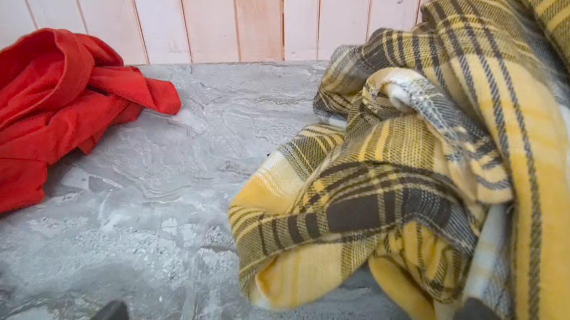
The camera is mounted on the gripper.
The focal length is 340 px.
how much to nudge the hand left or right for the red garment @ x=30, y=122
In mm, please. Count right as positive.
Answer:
-219
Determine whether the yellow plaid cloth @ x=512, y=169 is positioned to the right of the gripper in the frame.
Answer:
Yes.
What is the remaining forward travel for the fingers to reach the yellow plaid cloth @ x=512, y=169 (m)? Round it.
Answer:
0.04
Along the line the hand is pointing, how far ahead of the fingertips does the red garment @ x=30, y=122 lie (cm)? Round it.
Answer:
20
